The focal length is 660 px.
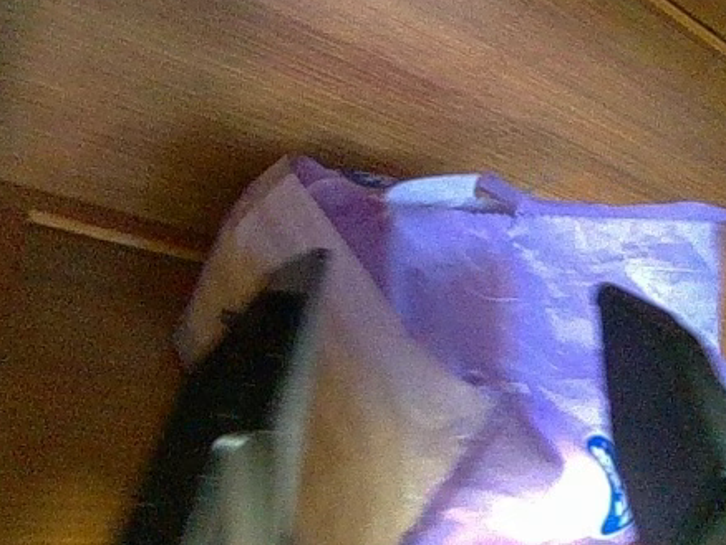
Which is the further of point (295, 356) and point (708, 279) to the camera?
point (708, 279)

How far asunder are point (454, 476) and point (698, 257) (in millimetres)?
111

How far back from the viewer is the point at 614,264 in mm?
158

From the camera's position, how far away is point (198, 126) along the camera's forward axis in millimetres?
198

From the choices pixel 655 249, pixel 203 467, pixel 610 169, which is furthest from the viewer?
pixel 610 169

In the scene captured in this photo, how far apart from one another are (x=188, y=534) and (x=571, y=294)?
10.4 centimetres

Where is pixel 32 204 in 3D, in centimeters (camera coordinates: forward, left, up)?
(19.2, 9.3, 2.0)

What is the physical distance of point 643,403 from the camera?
0.343 feet

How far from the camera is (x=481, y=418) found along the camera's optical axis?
0.11 m

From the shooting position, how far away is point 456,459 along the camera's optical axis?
4.48 inches

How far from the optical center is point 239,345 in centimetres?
9.3

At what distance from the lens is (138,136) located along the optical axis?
7.63 inches

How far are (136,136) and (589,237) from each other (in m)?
0.13

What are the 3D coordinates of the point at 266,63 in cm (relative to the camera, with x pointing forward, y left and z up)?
(19.4, 2.9, 6.2)

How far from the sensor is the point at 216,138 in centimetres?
20.1

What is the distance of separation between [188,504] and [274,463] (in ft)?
0.05

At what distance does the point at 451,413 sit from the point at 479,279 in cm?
3.2

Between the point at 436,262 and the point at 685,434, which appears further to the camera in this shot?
the point at 436,262

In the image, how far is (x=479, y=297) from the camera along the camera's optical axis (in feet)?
0.44

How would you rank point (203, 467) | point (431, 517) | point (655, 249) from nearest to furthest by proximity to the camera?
point (203, 467) → point (431, 517) → point (655, 249)

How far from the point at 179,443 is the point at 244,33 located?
0.14 meters

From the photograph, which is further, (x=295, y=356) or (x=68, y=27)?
(x=68, y=27)

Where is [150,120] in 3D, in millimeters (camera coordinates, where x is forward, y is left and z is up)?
(192, 61, 44)
